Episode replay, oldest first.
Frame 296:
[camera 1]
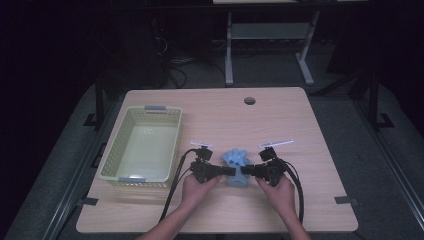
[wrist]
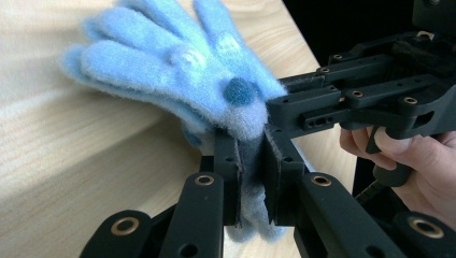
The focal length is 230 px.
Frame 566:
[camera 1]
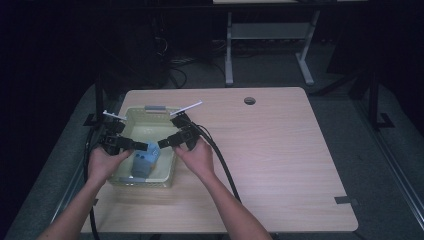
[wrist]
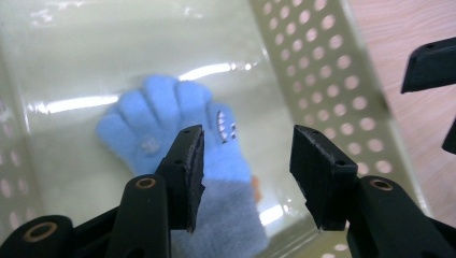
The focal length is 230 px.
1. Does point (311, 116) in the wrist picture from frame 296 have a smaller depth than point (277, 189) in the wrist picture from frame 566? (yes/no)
Yes
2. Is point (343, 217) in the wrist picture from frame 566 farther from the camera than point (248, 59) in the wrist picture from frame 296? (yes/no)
No
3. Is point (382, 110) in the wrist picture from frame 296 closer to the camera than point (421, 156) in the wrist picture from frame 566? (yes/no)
Yes
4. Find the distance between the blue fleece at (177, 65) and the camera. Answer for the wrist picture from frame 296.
84 millimetres
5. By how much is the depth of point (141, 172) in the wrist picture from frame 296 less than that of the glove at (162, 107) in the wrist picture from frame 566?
42 millimetres
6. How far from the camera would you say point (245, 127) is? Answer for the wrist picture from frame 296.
92 millimetres
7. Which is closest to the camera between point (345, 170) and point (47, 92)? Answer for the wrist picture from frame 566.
Point (345, 170)
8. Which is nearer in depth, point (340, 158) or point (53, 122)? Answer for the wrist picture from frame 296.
Point (53, 122)
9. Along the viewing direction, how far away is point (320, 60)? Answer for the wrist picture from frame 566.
177 millimetres
